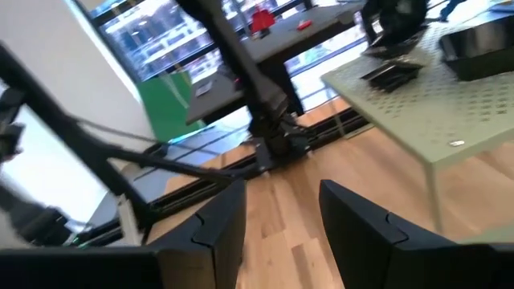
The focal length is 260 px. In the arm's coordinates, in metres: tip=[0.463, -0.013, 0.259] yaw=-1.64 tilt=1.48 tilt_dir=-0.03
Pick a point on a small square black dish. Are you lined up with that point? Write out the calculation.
Small square black dish: pixel (487, 63)
Where the gripper would land if it went straight down: below the picture
Error right in the picture ≈ 0.216 m
Error up in the picture ≈ 0.194 m
Picture right, in the arm's axes = (cos(yaw), sin(yaw)) = (cos(-1.64), sin(-1.64)) = (-0.069, -0.998)
Picture up, in the arm's axes = (-sin(yaw), cos(yaw)) = (0.998, -0.069)
Move = error right · picture right + error up · picture up = 0.216 · (-0.069, -0.998) + 0.194 · (0.998, -0.069) = (0.179, -0.229) m
Target = tip + move = (0.463, -0.013) + (0.179, -0.229) = (0.642, -0.242) m
Distance to move = √(0.179² + (-0.229)²) = 0.291 m
Lined up (within 0.02 m)? 0.291 ≥ 0.02, so no
